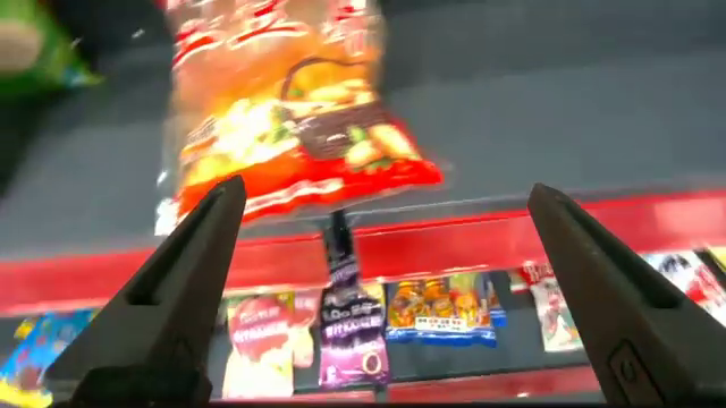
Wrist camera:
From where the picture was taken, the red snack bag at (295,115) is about 0.229 m away.
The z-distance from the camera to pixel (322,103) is 0.229 m.
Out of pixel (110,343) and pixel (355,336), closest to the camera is pixel (110,343).
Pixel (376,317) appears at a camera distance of 0.604 m.
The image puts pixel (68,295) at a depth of 0.274 m.
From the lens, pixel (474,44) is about 0.359 m away.
